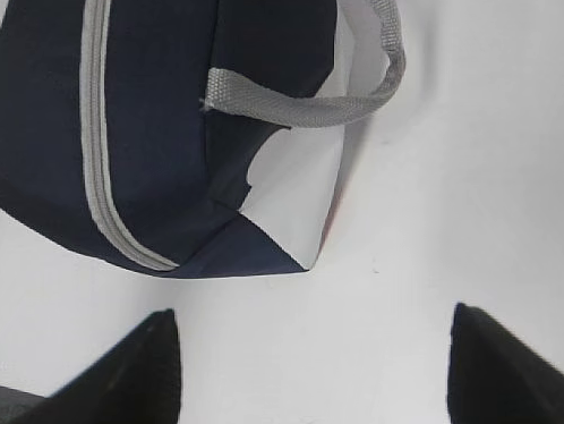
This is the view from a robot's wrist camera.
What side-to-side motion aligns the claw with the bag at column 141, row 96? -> 8 cm left
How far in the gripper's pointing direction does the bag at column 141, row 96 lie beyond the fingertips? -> 16 cm
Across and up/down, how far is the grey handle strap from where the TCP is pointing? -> 3 cm left / 2 cm up
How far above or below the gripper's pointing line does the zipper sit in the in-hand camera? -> 5 cm up
